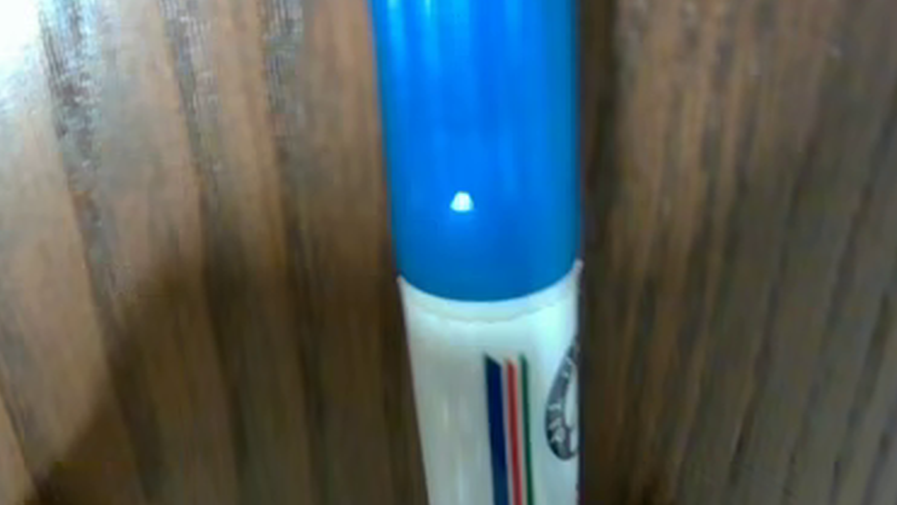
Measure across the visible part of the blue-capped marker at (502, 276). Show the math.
Actual span ≈ 1.4 cm
Endpoints: (401, 279), (575, 275)
Apparent span = sqrt((575 - 401)^2 + (279 - 275)^2) = 174 px
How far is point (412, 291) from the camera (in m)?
0.066
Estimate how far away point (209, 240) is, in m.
0.076
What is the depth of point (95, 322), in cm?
8.1
